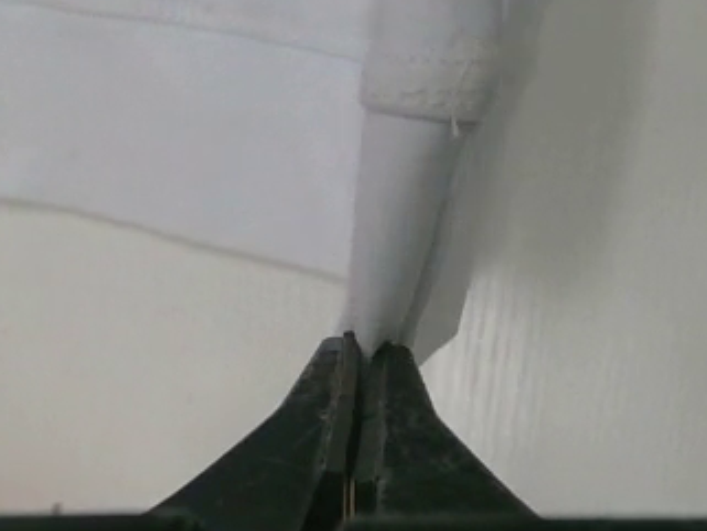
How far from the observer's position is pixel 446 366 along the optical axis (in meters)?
0.265

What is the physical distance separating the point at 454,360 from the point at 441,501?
0.605 ft

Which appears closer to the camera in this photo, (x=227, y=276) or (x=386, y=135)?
(x=386, y=135)

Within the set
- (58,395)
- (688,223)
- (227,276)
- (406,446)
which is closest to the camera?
(406,446)

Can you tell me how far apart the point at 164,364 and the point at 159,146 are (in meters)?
0.074

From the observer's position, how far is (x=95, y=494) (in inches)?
12.39

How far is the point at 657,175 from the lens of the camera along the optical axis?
0.235 metres

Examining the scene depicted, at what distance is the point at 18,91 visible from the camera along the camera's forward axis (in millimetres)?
285

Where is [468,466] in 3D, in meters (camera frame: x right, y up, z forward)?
(0.012, -0.021, 0.091)

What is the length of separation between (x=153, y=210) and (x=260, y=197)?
40 millimetres

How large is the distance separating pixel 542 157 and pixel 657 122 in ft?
0.107

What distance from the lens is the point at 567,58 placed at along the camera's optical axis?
0.235 m

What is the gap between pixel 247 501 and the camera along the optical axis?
8.2 centimetres

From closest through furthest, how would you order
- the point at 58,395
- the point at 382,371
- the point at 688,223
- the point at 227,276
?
the point at 382,371, the point at 688,223, the point at 227,276, the point at 58,395

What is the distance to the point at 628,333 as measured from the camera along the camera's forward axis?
24.6 cm

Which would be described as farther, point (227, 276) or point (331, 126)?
point (227, 276)

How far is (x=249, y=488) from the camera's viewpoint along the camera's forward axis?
8.5cm

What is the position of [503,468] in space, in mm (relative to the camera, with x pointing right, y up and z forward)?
(47, -63, 266)

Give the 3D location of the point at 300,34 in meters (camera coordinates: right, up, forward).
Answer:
(-0.015, 0.065, 0.242)

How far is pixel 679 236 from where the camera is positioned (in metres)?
0.236

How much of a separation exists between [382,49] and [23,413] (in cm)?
18.7

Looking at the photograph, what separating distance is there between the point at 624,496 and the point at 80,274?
0.627 feet

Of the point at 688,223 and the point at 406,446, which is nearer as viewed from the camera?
the point at 406,446
